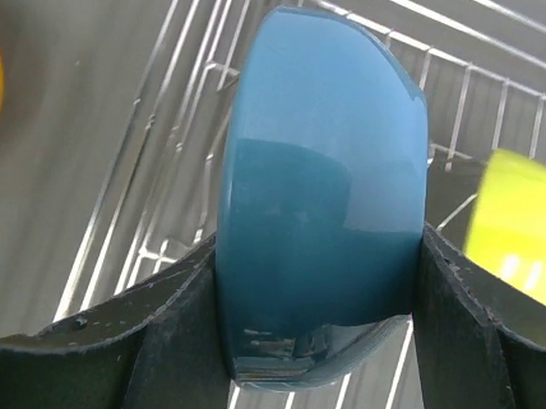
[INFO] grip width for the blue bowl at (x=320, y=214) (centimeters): 5
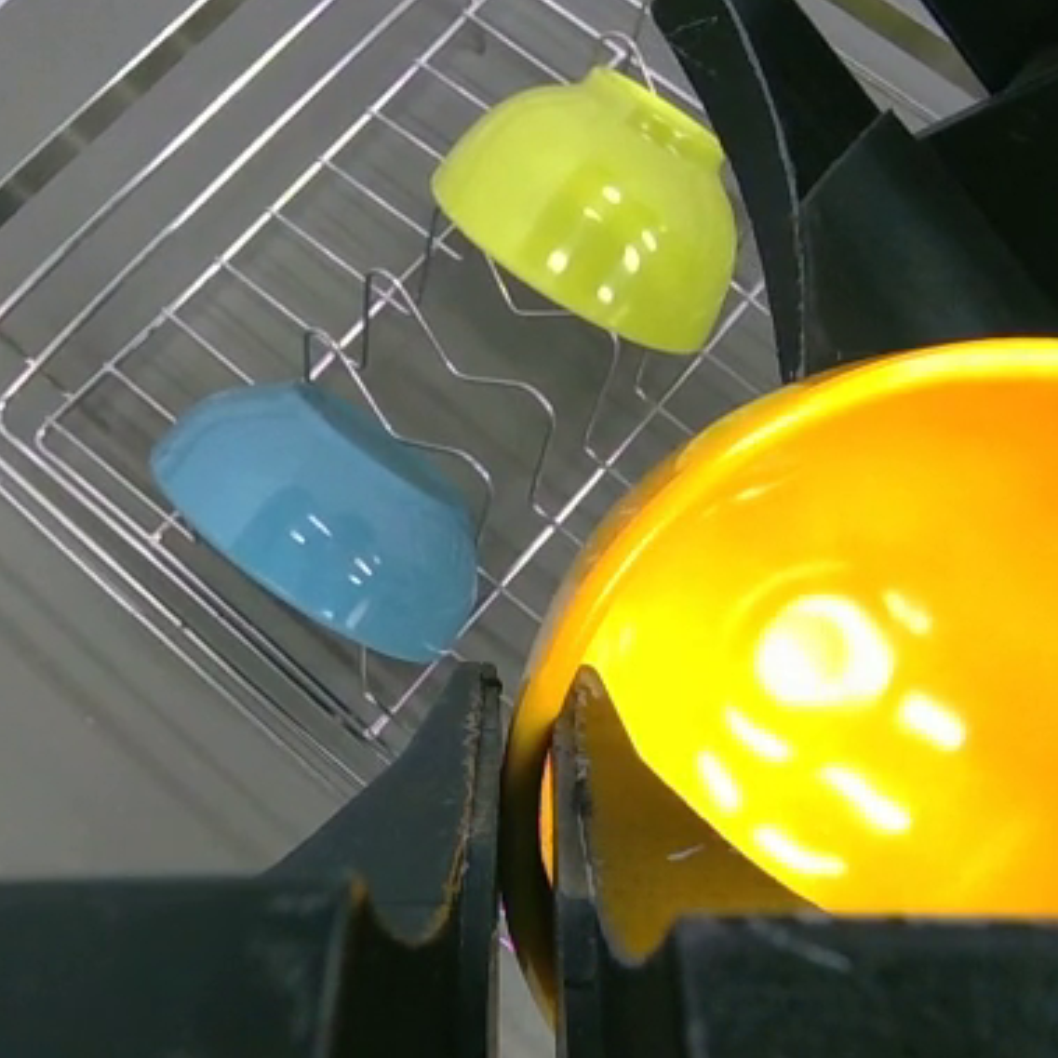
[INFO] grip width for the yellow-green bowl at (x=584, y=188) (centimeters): 10
